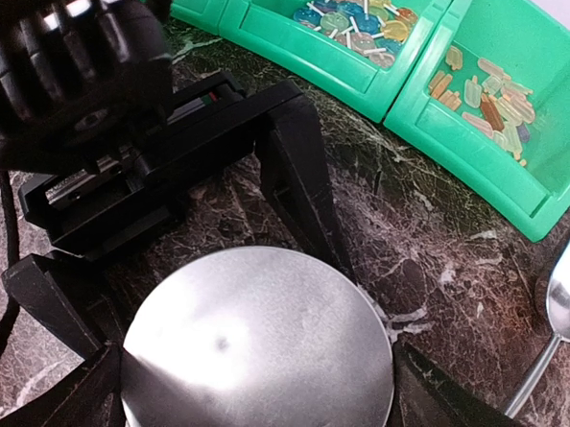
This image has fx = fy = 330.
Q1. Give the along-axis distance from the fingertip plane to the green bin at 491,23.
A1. 19 centimetres.

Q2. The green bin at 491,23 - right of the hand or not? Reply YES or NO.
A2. YES.

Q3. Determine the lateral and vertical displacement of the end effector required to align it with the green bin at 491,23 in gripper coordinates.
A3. 20 centimetres right, 13 centimetres up.

